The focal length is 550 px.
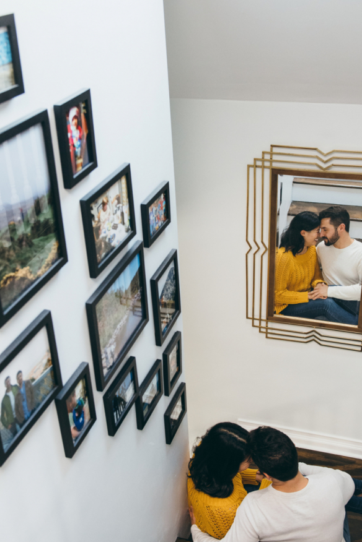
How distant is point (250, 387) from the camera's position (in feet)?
13.2

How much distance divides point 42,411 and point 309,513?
1.40 metres

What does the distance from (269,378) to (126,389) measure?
199 cm

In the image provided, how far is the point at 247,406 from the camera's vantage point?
4.12 m

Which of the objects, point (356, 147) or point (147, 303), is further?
point (356, 147)

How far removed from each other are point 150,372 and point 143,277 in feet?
1.60

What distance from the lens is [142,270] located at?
2185 millimetres

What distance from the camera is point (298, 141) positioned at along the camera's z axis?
3.21 metres

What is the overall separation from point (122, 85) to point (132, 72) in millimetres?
106

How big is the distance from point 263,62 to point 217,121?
57cm

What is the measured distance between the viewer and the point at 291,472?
2.30m

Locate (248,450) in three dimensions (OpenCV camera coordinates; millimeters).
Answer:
(324, 860, 2614)

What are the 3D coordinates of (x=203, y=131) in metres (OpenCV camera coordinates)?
(0.13, -0.85, 3.40)

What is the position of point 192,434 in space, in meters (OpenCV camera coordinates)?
(0.09, 1.32, 4.43)

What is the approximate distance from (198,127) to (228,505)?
215 cm

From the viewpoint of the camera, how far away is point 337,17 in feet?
7.86

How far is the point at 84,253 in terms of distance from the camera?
5.67 feet

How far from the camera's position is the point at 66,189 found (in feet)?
5.17

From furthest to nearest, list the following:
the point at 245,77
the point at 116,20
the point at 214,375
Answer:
the point at 214,375 → the point at 245,77 → the point at 116,20

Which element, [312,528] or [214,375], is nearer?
[312,528]

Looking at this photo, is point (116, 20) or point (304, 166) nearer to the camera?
point (116, 20)

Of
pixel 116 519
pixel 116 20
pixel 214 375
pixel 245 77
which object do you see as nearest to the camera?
pixel 116 20

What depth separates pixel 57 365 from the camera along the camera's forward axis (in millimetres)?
1596
